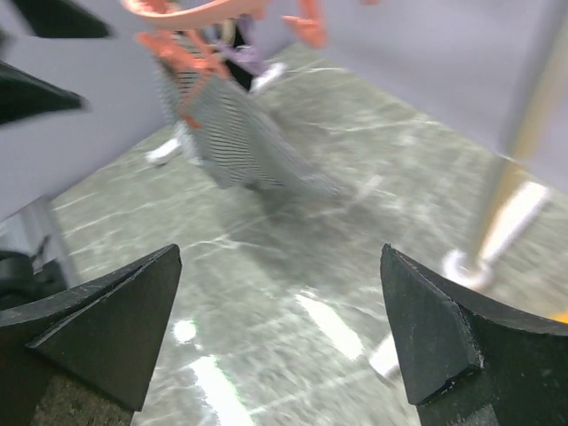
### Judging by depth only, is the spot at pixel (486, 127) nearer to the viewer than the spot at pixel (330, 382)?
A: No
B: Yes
A

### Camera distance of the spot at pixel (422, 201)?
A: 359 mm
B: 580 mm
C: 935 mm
B

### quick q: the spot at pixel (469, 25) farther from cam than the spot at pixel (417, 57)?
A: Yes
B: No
B

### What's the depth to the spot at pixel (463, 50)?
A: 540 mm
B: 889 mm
A

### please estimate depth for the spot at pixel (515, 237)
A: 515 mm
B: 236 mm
A

